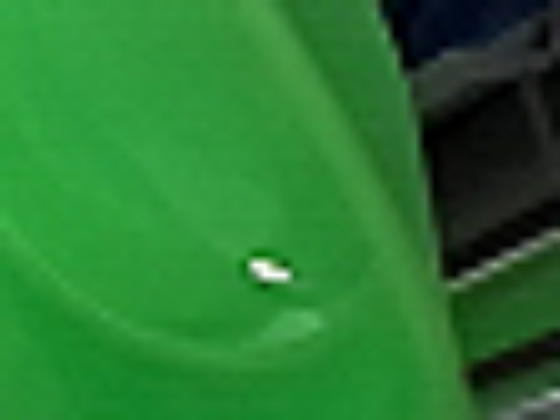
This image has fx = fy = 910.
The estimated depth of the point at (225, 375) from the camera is 7 in.
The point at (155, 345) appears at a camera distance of 8 in.
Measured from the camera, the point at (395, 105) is 4 in away.
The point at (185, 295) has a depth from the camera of 7 in.
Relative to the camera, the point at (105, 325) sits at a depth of 8 in.
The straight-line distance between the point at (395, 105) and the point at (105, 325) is 4 in.
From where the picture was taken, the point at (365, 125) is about 3 in away.
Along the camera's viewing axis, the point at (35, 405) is 8 in out.
